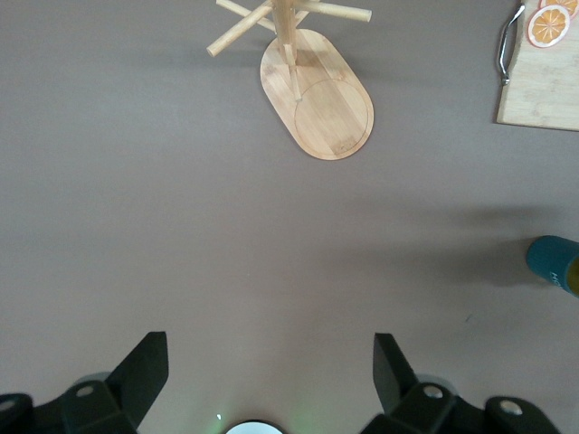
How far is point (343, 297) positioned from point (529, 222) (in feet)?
1.162

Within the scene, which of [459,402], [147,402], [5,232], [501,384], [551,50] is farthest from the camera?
[501,384]

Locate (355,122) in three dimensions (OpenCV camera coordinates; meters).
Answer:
(0.103, -0.162, 0.575)

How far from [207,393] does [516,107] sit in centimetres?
75.9

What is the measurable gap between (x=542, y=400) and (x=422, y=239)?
1.368 feet

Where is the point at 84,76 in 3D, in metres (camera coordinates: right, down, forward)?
(-0.345, -0.240, 0.577)

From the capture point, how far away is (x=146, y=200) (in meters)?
0.617

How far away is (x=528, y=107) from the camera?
22.09 inches

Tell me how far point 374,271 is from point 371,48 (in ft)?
1.240

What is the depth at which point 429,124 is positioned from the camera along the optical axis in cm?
58.3

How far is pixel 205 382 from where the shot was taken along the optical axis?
68.7 centimetres

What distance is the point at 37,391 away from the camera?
0.697m

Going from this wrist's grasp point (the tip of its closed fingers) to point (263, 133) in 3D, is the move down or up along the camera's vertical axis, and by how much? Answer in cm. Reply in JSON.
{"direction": "up", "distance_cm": 21.0}

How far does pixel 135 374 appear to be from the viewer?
121mm

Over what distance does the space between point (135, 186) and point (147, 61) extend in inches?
8.22

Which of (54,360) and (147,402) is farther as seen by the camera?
(54,360)

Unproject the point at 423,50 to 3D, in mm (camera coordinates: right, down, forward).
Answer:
(212, -275, 560)

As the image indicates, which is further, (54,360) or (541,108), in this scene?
(54,360)

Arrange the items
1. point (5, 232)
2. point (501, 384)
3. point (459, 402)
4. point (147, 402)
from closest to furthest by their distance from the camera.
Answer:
point (459, 402) → point (147, 402) → point (5, 232) → point (501, 384)

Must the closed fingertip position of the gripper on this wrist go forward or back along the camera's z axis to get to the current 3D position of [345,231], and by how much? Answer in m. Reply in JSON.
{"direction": "forward", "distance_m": 0.457}

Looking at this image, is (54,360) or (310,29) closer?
(310,29)

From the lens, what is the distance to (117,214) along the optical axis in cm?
62.3

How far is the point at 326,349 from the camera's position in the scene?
0.668 meters

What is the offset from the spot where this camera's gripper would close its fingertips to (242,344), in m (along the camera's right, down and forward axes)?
(-0.084, 0.173, 0.505)

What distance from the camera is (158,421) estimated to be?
27.83 inches

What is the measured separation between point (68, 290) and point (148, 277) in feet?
0.521

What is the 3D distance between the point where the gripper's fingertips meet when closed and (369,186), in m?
0.479
